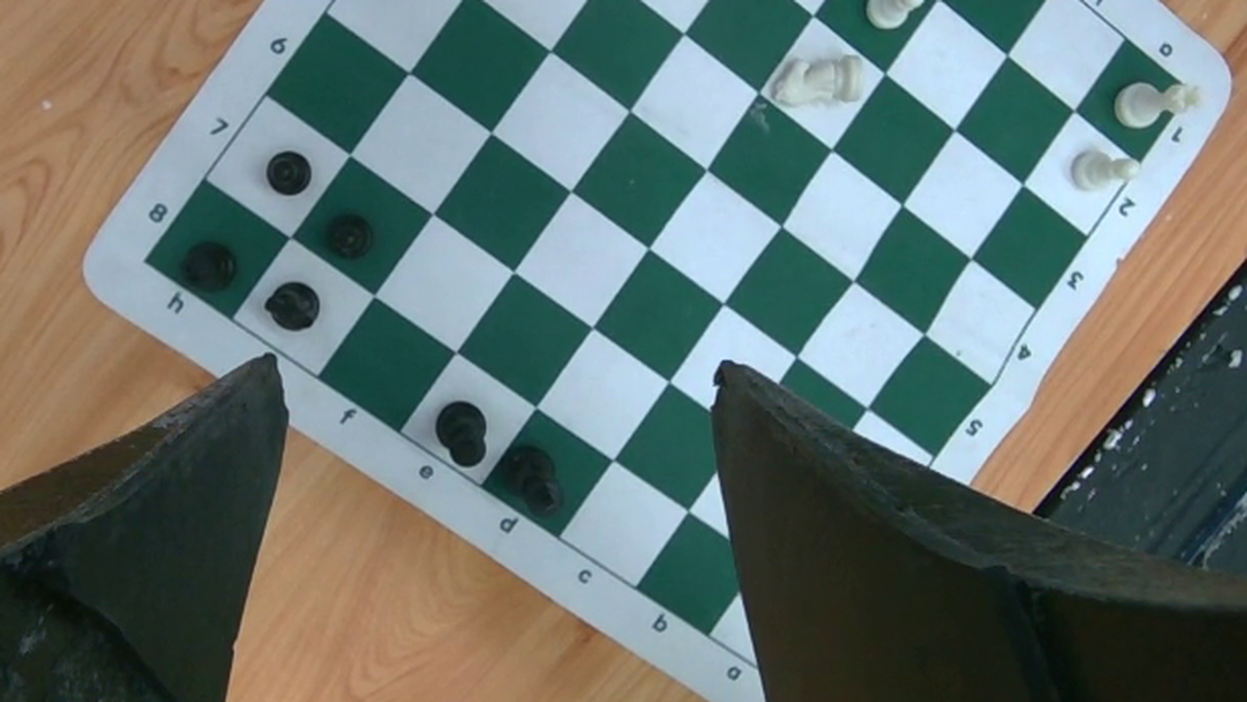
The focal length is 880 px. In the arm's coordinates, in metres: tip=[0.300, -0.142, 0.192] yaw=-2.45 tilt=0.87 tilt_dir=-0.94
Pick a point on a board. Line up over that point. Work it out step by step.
Board: at (523, 33)
Spot straight below the gripper: (459, 314)
Error right in the picture ≈ 0.022 m
Error up in the picture ≈ 0.104 m
Picture right, in the arm's axes = (cos(yaw), sin(yaw)) = (cos(-2.45), sin(-2.45)) = (-0.770, -0.638)
Picture up, in the arm's axes = (-sin(yaw), cos(yaw)) = (0.638, -0.770)
Move = error right · picture right + error up · picture up = 0.022 · (-0.770, -0.638) + 0.104 · (0.638, -0.770) = (0.049, -0.094) m
Goal = tip + move = (0.300, -0.142) + (0.049, -0.094) = (0.349, -0.236) m
Length of the move = √(0.049² + (-0.094)²) = 0.106 m
Lined up to begin with (within 0.02 m)? 0.106 ≥ 0.02, so no
